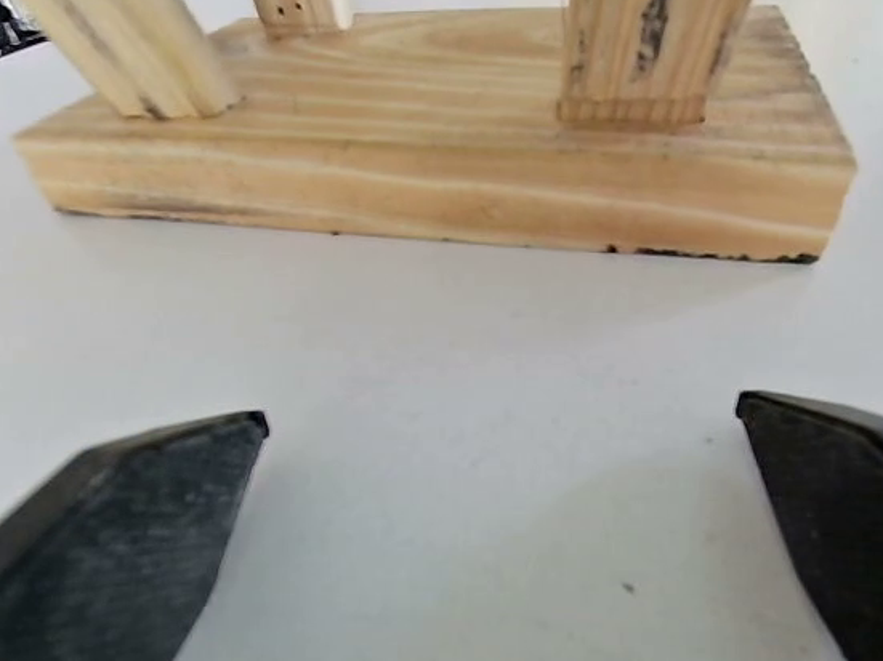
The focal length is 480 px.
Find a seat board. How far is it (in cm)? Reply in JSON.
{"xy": [433, 144], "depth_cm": 14.1}
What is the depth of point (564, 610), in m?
0.09
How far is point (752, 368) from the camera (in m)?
0.12
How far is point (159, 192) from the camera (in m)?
0.17
